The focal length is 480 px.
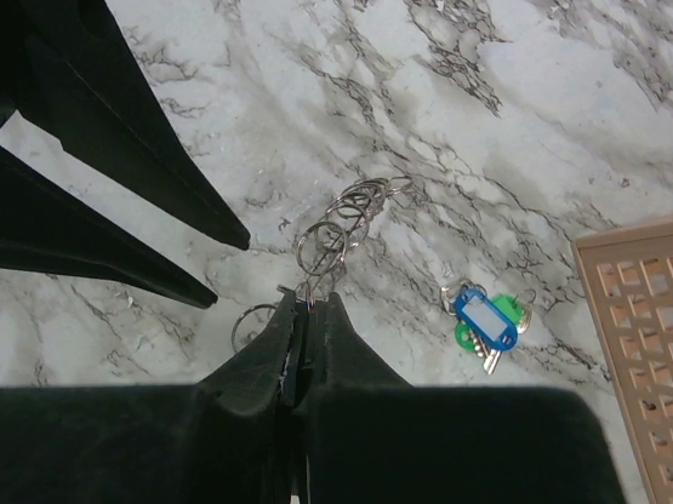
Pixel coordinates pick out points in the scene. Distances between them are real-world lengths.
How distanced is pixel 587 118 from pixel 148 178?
32.4cm

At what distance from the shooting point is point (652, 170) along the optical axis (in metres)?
0.337

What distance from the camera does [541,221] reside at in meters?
0.329

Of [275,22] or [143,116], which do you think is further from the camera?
[275,22]

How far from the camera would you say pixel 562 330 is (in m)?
0.323

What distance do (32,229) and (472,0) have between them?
1.127ft

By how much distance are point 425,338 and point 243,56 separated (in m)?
0.230

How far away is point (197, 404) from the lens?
0.039m

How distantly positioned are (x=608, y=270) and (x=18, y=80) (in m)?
0.317

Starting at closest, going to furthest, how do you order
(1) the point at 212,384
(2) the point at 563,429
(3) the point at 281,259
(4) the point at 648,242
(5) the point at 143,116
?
1. (2) the point at 563,429
2. (1) the point at 212,384
3. (5) the point at 143,116
4. (4) the point at 648,242
5. (3) the point at 281,259

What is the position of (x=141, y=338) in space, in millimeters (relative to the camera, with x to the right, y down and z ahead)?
(-126, 56, 308)

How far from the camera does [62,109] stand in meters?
0.110

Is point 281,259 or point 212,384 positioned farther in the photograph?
point 281,259

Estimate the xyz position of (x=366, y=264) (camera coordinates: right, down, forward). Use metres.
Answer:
(0.020, 0.008, 0.320)

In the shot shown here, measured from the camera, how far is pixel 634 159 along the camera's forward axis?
0.337 meters

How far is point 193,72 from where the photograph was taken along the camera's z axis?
324 mm

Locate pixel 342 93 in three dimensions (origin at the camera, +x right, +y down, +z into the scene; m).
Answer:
(0.004, -0.110, 0.329)

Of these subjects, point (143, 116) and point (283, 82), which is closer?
point (143, 116)

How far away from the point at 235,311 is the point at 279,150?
11.2cm

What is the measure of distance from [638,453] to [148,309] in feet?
1.108

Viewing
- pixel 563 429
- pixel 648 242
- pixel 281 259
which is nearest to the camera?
pixel 563 429

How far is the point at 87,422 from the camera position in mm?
32

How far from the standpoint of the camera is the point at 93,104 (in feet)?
0.335
